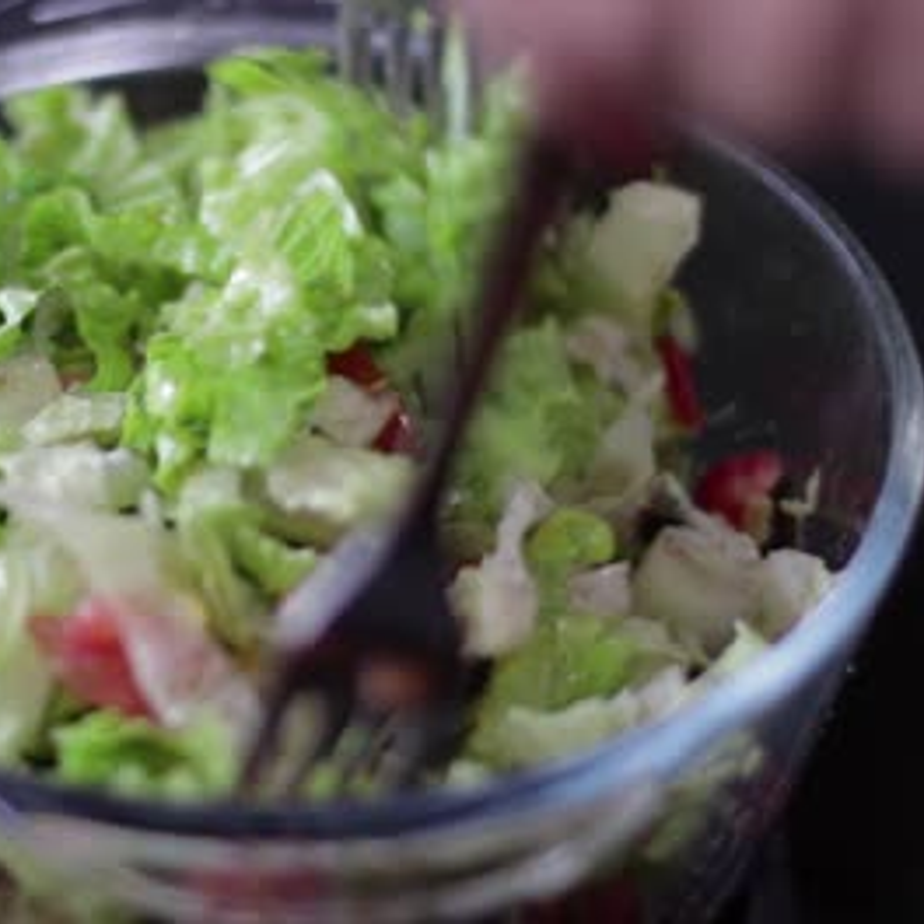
Operator: Please report the distance between the lens and the surface at <516, 229>.
Robot: Approx. 18.9 inches
Operator: Depth of the tomato slice near <92, 659> from the viewer?
Robot: Approx. 20.7 inches
Operator: Tell me how far it is between the fork tine near <267, 736> and the metal fork near <397, 579>.
Robot: Approx. 1.2 inches
Operator: Range to the metal fork near <397, 579>?
Robot: Approx. 19.6 inches
Operator: From the viewpoint of this shot, is the fork tine near <267, 736> under 40 inches away? Yes or no?
Robot: Yes
Operator: Depth to the pale vegetable piece near <148, 610>, please.
Robot: Approx. 20.7 inches
